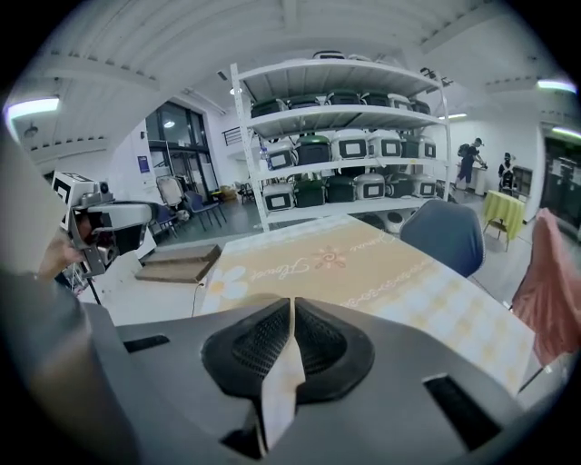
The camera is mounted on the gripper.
Under 0.2 m from the camera, the tablecloth at (x=345, y=264)? Write 1 for yes and 0 for no.
Answer:
0
does point (x=174, y=291) sit further than 0.8 m away from the lens
Write 1 for yes and 0 for no.
Answer:
1
What's the camera's distance to point (x=370, y=120)?
Answer:
approximately 1.01 m
What's the distance from my viewpoint to point (x=231, y=169)?
Answer:
approximately 5.81 m
How far does the camera sit from point (x=321, y=165)?
Answer:
approximately 0.98 m
What's the z-distance of point (x=301, y=130) from the camera?
Answer:
approximately 1.30 m
